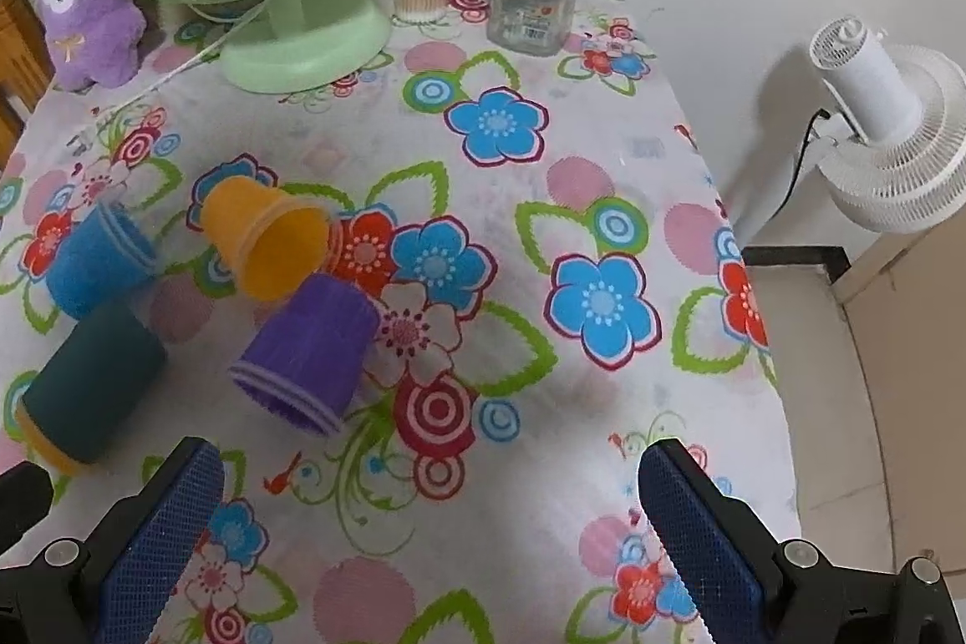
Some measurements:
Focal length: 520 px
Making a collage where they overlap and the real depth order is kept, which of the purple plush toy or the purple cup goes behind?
The purple plush toy

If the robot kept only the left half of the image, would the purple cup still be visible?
Yes

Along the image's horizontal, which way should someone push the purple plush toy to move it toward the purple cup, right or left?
Right

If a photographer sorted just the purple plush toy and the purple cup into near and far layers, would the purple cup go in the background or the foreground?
The foreground

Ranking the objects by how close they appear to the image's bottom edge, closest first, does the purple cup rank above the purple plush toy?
Yes

